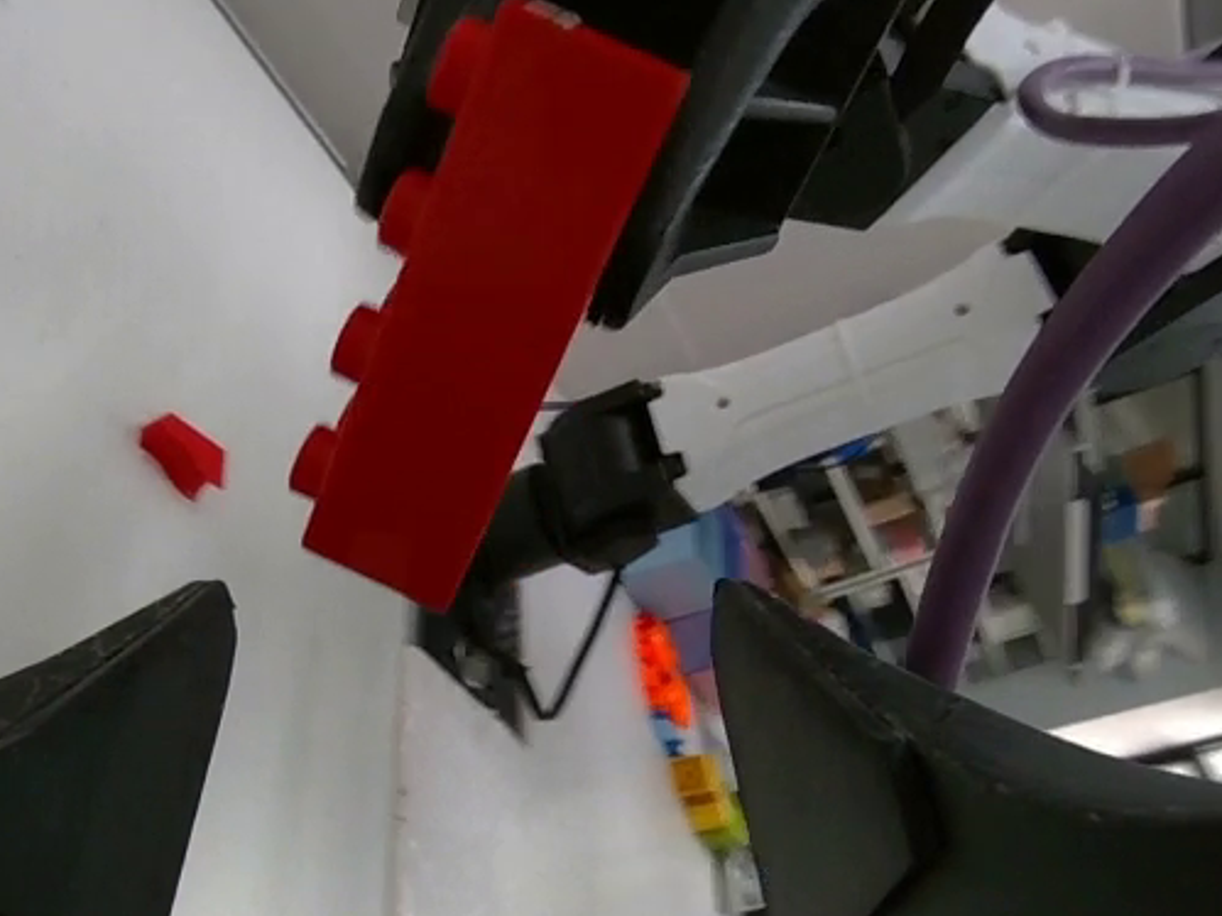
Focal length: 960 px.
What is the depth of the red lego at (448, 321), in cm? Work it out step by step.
Real size ≈ 6.2 cm
Edges: (340, 561), (583, 28)
Size in pixels = √((583 - 340)² + (561 - 28)²) = 586 px
Distance from the camera = focal length · real size / size in pixels = 960 · 6.2 / 586 = 10.2 cm
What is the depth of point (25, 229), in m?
0.345
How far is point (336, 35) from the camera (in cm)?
65.3
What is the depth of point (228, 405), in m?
0.423
